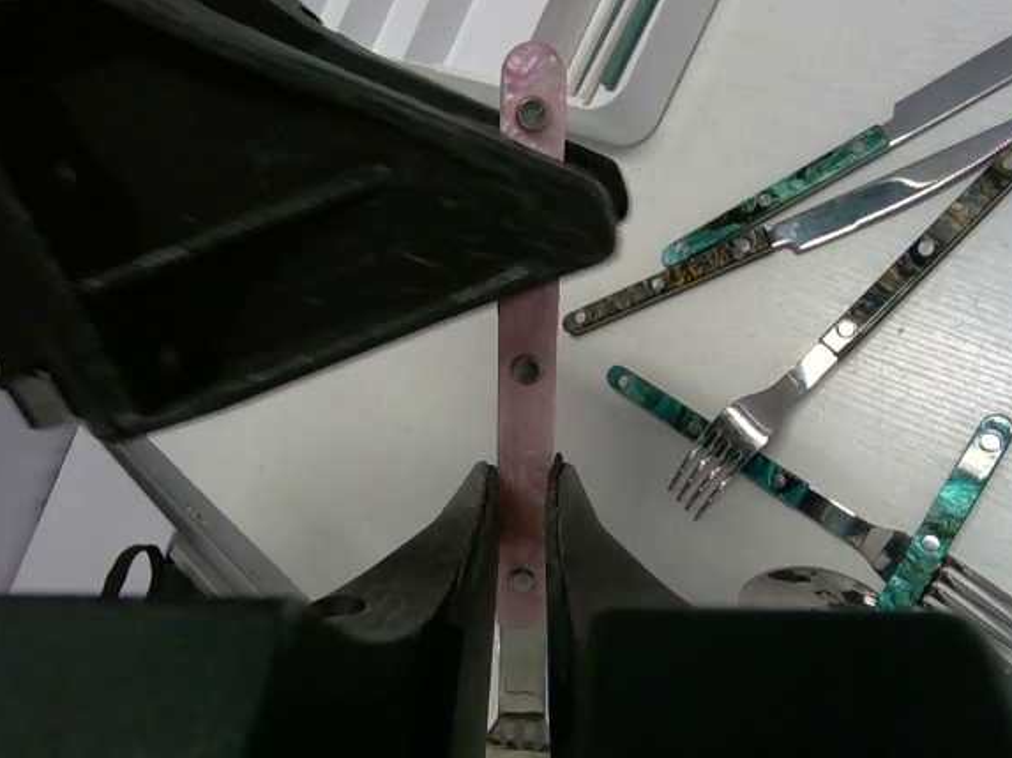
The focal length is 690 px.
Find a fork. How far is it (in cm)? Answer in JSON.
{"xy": [739, 433], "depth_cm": 31.1}
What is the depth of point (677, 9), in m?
0.347
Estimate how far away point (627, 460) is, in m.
0.354
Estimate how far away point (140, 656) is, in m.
0.032
